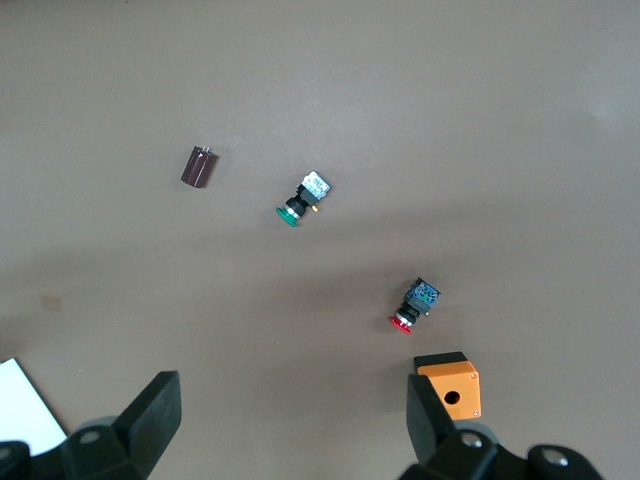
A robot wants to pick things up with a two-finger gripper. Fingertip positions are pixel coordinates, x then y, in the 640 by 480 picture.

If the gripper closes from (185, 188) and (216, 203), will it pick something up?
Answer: No

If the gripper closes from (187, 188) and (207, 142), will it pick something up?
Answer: Yes

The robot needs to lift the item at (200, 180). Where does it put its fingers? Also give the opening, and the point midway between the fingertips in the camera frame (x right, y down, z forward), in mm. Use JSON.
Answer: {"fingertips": [[184, 159], [216, 175]], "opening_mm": 49, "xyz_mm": [-171, -104, 542]}

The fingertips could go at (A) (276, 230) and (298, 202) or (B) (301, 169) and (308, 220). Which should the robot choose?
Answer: B

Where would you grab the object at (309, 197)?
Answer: [[290, 185], [321, 215]]

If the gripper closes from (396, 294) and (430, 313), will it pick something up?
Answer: Yes

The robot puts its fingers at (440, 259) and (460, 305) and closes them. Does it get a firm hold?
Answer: No

